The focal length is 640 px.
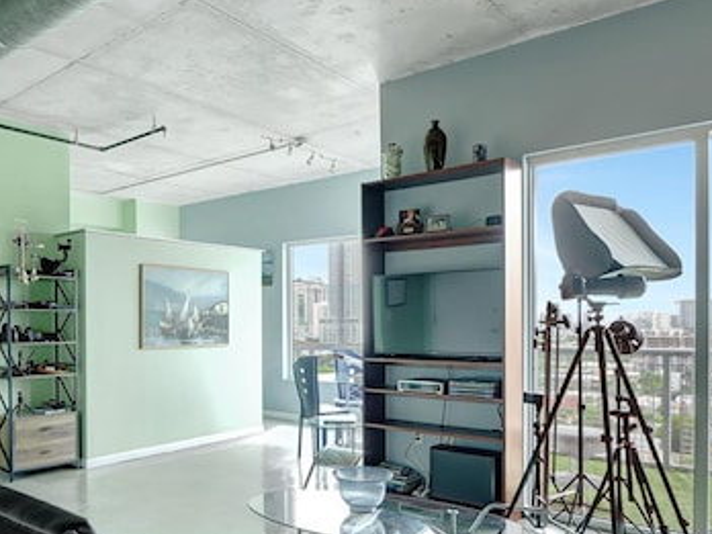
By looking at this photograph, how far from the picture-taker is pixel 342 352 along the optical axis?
7.47 m

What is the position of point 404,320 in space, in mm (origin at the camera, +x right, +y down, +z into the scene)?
(325, 394, 4690)

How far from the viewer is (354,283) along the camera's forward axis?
7886mm

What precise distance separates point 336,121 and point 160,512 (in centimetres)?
362

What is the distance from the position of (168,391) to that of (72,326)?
3.88 feet

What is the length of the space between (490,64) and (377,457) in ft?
9.36

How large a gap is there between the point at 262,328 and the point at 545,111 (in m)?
4.94

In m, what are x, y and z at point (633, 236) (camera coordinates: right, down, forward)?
(1.39, -0.14, 3.57)

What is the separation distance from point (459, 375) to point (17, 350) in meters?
3.81

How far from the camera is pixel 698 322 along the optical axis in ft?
12.9

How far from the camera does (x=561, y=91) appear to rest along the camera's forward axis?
14.3ft

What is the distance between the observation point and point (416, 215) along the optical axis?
15.3 feet

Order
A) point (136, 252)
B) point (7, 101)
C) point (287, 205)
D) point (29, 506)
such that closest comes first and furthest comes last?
point (29, 506) < point (7, 101) < point (136, 252) < point (287, 205)

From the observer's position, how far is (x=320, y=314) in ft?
26.4

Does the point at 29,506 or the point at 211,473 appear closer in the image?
the point at 29,506

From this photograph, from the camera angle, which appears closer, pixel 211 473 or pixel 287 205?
pixel 211 473

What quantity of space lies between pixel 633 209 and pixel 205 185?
5.40 metres

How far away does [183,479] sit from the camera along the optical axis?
497cm

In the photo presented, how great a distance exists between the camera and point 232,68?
460cm

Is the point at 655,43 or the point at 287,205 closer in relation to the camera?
the point at 655,43

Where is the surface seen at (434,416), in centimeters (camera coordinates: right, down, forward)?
(55, 109, 466)

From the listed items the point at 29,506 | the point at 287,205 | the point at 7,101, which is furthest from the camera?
the point at 287,205

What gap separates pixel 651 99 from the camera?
4088 millimetres
